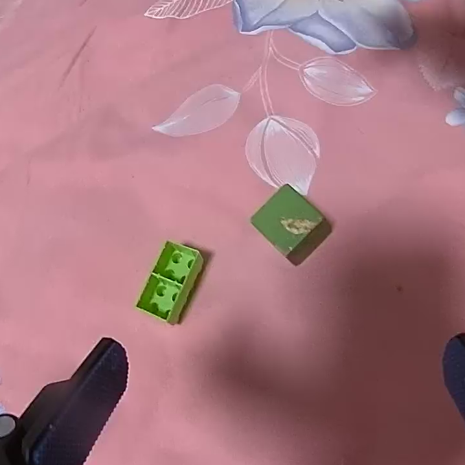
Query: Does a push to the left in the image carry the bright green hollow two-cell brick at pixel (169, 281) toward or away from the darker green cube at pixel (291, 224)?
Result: Away from.
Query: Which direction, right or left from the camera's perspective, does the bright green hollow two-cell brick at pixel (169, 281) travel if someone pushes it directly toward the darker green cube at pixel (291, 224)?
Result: Right.
